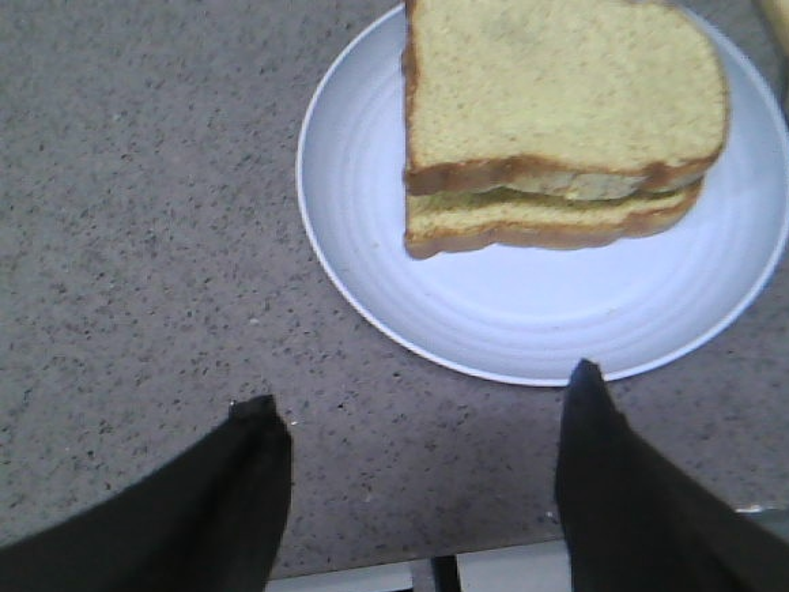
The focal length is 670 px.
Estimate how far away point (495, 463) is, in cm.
28.5
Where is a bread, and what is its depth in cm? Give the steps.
Position in the image: (573, 98)
Endpoints: (406, 99), (727, 99)
Size in the image = 727 − 406 = 321 px
Physical size ≈ 13.9 cm
Distance from the camera = focal length × physical size / size in the image = 670 × 13.9 / 321 = 29.0 cm
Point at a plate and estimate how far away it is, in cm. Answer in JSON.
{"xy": [506, 313], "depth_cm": 30.7}
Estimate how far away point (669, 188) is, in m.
0.287
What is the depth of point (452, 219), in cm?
30.5
